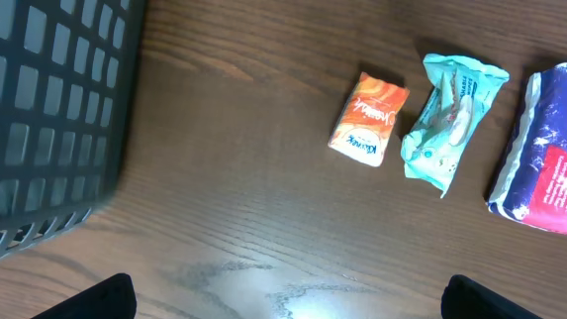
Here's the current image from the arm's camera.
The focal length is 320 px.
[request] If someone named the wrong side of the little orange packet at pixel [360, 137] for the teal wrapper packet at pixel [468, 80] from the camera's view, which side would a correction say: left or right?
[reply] right
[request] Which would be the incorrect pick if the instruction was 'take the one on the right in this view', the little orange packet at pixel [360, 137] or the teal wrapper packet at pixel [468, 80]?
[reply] the little orange packet
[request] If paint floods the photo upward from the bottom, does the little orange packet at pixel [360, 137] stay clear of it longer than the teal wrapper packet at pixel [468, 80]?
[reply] no
